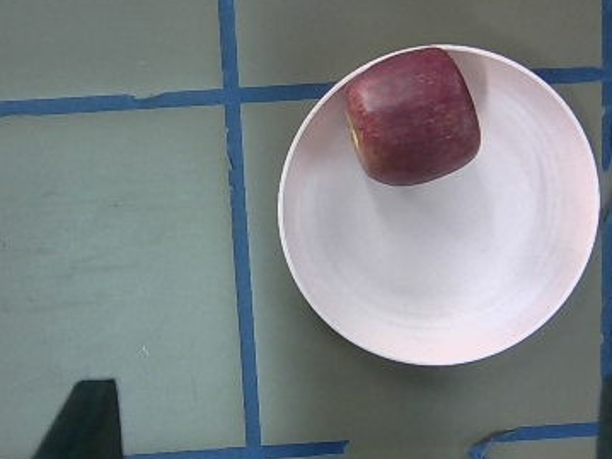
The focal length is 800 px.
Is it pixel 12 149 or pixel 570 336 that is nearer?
pixel 12 149

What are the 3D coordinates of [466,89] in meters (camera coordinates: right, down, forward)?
(0.086, -0.075, 0.426)

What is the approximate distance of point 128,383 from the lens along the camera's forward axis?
0.53m

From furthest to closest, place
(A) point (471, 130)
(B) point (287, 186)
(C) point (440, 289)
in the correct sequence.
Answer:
(C) point (440, 289) > (B) point (287, 186) > (A) point (471, 130)

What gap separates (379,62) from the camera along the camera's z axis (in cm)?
44.6

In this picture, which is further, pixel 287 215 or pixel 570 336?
pixel 570 336

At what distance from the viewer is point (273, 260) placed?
1.691 feet

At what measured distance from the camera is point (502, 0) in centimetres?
49.2

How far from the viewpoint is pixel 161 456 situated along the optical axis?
53.6 cm

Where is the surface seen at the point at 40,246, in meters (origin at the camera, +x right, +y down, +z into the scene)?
(-0.170, 0.011, 0.508)

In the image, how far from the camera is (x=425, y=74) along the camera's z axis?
42.3cm

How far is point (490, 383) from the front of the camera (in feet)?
1.76

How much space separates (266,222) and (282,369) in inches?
3.87

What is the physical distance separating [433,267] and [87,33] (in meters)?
0.26

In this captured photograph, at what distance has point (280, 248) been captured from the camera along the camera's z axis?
51.4 centimetres

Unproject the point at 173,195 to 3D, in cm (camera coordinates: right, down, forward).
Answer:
(-8.4, -2.2, 50.6)

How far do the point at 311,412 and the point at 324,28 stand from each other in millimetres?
250

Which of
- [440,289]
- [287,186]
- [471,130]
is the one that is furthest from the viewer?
[440,289]

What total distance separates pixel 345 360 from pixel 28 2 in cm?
30.2

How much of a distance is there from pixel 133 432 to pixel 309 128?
0.766 feet

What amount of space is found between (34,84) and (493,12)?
288mm

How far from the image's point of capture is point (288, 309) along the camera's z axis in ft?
1.71
